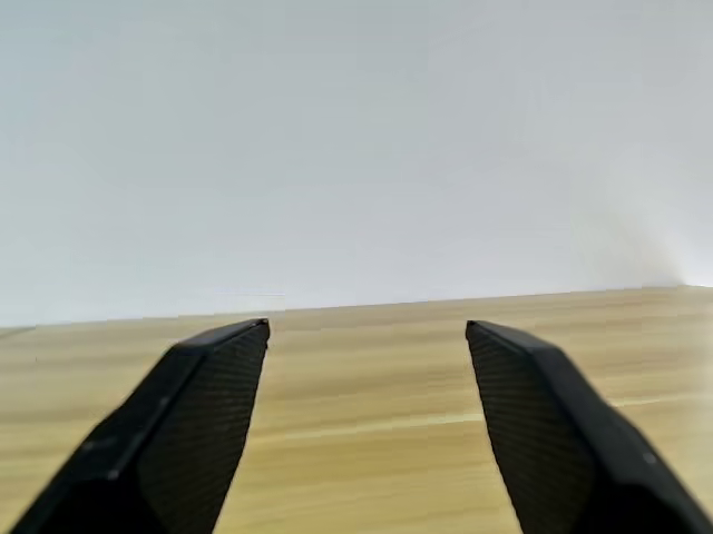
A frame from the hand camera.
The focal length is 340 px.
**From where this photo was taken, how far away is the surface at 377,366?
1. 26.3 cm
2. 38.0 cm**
2

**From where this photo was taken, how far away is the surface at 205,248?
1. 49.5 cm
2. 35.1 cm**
1

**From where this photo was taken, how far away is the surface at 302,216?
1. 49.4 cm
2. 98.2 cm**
1

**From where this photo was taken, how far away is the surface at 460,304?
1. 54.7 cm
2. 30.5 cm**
1

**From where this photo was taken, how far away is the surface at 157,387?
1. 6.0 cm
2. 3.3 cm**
1

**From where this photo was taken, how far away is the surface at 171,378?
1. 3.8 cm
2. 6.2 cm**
2

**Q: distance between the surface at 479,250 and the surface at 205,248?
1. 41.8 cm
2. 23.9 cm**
1

